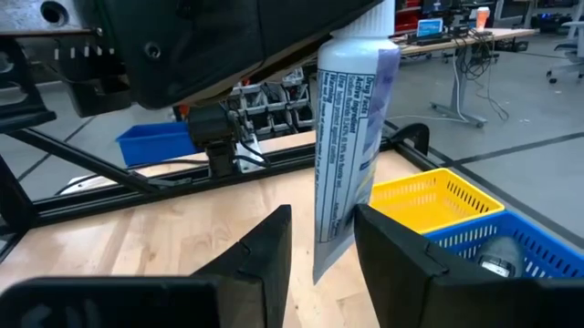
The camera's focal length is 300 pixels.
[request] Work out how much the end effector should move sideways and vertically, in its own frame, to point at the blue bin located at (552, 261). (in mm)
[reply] 262mm to the right and 146mm down
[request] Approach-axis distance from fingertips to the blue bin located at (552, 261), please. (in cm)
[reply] roughly 15.7cm
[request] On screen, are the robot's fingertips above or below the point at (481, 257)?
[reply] above
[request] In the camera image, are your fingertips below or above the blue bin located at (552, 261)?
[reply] above
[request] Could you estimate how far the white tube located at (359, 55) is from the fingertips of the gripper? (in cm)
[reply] roughly 5.8cm
